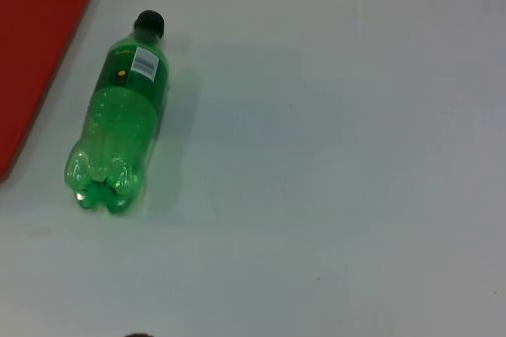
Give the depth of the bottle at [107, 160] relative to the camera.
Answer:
Approximately 483 millimetres.
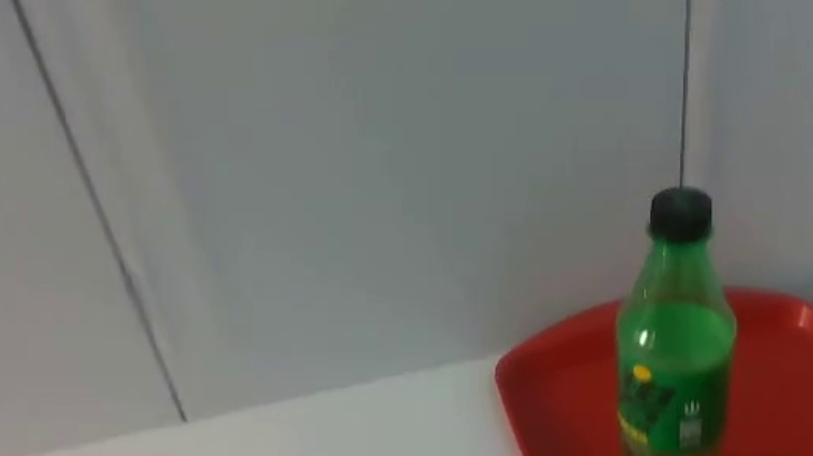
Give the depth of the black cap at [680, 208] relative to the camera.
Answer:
Approximately 453 millimetres.
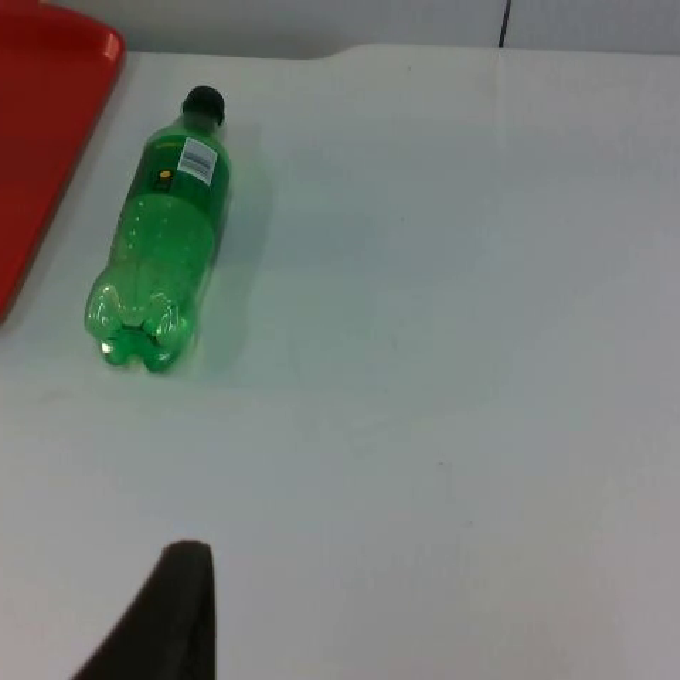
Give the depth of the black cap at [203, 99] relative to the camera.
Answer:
Approximately 623 millimetres.
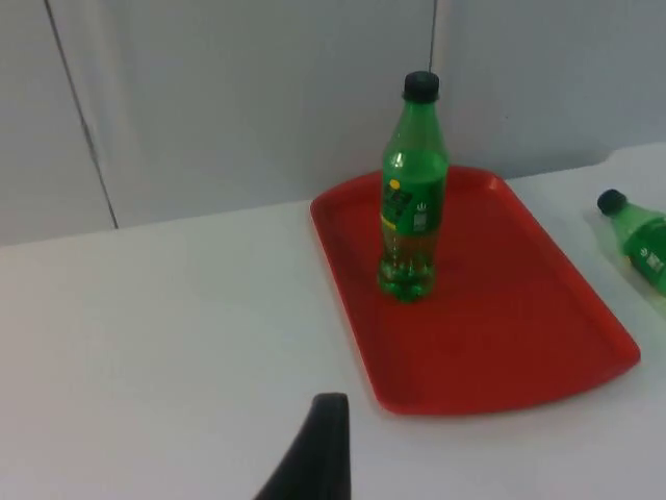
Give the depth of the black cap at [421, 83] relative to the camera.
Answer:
Approximately 528 millimetres.
